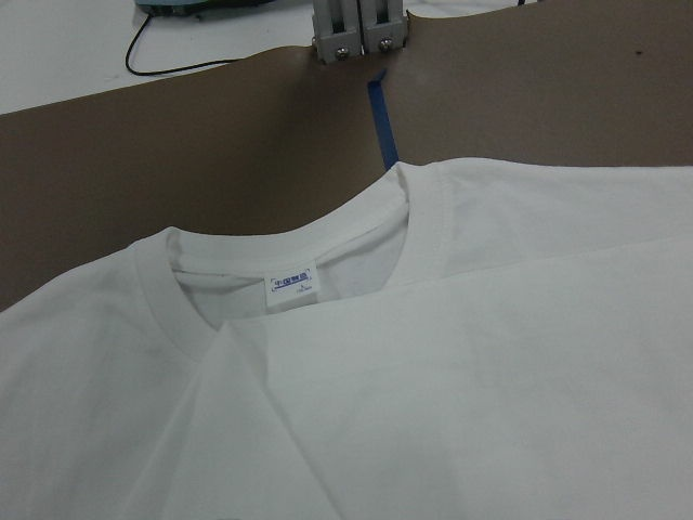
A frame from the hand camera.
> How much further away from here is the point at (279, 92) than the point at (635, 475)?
approximately 15.9 centimetres
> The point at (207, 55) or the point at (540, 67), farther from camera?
the point at (207, 55)
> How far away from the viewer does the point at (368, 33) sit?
approximately 35.8 centimetres
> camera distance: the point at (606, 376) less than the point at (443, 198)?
yep
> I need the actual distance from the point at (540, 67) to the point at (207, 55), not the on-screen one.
approximately 39.2 centimetres
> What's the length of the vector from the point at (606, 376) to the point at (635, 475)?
approximately 4.4 centimetres
